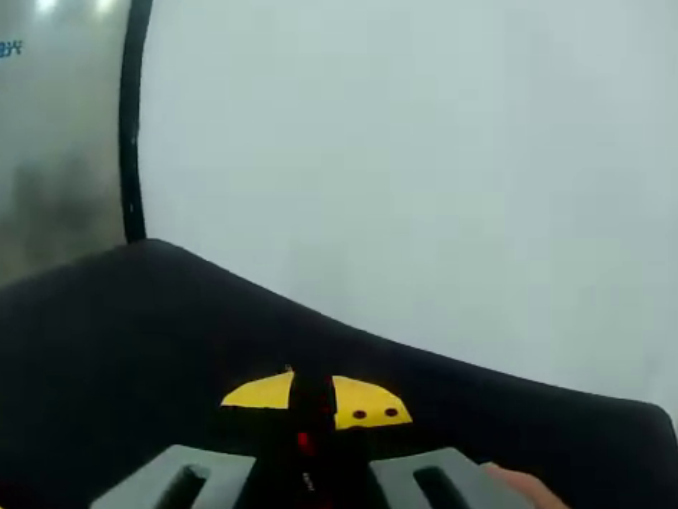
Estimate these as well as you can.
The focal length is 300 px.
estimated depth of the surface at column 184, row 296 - 18.6 in.
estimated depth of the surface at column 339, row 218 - 16.3 in.
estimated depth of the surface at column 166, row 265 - 22.0 in.
